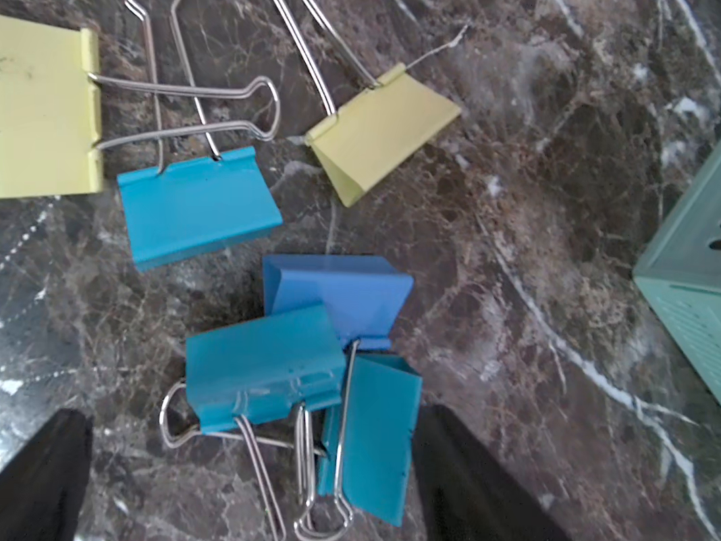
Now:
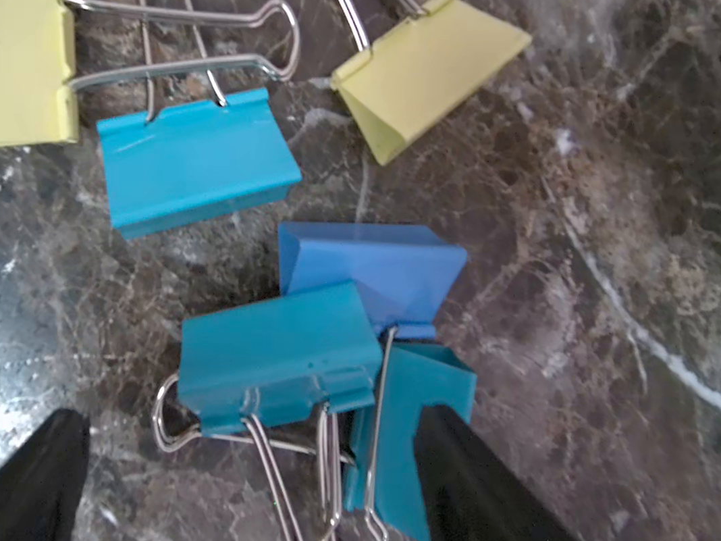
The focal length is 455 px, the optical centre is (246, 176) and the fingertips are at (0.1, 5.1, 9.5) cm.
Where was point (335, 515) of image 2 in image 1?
[309, 499]
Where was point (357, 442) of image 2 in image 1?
[327, 437]
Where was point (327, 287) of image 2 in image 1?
[302, 308]
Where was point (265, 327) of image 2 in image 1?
[253, 342]
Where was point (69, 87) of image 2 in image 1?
[97, 149]
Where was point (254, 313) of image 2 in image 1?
[243, 330]
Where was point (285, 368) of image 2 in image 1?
[268, 375]
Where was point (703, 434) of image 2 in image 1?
[612, 427]
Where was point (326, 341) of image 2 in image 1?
[301, 353]
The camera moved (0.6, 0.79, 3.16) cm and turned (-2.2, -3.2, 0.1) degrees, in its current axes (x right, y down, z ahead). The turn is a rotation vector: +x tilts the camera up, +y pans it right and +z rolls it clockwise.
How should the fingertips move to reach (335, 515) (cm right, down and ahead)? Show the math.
Match in image 1: (309, 499)
Lens distortion: small, but non-square pixels can throw off triangulation
Depth ≈ 13.9 cm
Right of the camera ≈ 2.7 cm
Down from the camera ≈ 9.7 cm
From the fingertips = (right, down, depth) − fingertips = (2.7, 9.7, 13.9) − (0.1, 5.1, 9.5) = (2.6, 4.6, 4.4) cm
Between the fingers? no
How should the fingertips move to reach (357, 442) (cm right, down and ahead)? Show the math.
Match in image 1: (327, 437)
Lens distortion: small, but non-square pixels can throw off triangulation
Depth ≈ 14.5 cm
Right of the camera ≈ 3.5 cm
Down from the camera ≈ 7.9 cm
From the fingertips = (right, down, depth) − fingertips = (3.5, 7.9, 14.5) − (0.1, 5.1, 9.5) = (3.4, 2.8, 5.0) cm
Between the fingers? no
